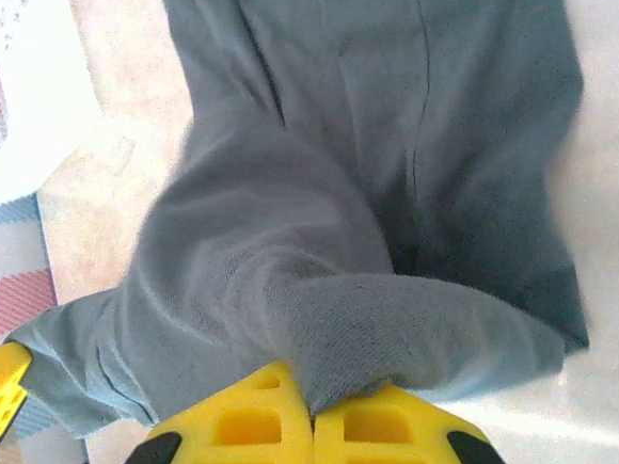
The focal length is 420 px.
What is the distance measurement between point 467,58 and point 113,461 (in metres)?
0.70

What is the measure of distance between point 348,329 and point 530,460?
22.5 cm

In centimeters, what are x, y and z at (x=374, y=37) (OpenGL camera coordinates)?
(4.0, 12.0, -25.8)

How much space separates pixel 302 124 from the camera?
0.982 feet

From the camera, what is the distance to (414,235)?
259 mm

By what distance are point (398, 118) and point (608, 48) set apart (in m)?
0.11

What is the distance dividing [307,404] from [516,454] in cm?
22.8

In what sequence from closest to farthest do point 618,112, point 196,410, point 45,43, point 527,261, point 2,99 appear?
point 196,410
point 618,112
point 527,261
point 45,43
point 2,99

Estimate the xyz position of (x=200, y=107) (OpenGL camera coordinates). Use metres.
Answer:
(-0.091, 0.104, -0.348)

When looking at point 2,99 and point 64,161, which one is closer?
point 64,161

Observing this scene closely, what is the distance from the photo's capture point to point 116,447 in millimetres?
601

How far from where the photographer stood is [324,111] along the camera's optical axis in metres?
0.29

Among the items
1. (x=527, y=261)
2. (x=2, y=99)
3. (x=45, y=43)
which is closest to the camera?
(x=527, y=261)

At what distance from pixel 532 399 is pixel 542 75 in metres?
0.17

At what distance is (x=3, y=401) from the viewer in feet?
0.77

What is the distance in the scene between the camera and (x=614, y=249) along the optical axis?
198 mm

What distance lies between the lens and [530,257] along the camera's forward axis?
219 mm

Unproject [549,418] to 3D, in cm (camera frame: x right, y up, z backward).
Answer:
(12.9, -10.1, -22.6)

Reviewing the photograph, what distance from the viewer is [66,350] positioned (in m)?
0.22

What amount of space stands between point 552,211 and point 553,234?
1.1cm

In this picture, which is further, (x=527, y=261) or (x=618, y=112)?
(x=527, y=261)

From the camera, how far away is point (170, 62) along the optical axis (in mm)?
389

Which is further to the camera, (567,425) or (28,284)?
(28,284)
